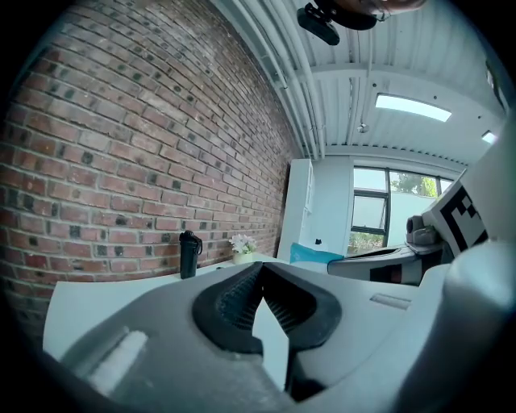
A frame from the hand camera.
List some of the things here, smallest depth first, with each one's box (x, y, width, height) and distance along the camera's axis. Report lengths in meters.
1. black water bottle: [179, 231, 23, 48], 0.434 m
2. white flower pot: [233, 252, 20, 13], 0.704 m
3. white cabinet: [277, 159, 37, 103], 1.415 m

